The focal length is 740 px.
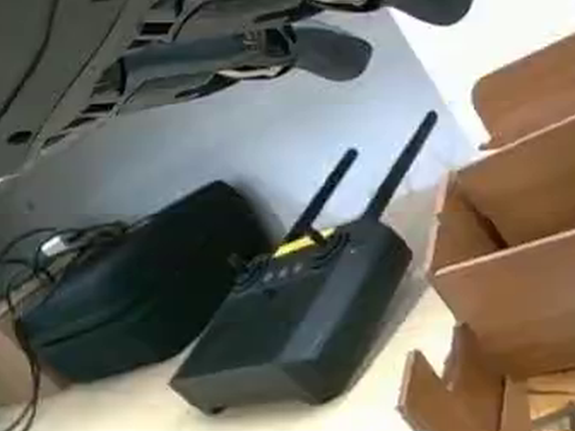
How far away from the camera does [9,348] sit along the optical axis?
0.873m

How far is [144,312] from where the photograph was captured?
28.78 inches

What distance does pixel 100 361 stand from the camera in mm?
786

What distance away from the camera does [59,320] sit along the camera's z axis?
79.2 cm

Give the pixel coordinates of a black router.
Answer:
(298, 313)
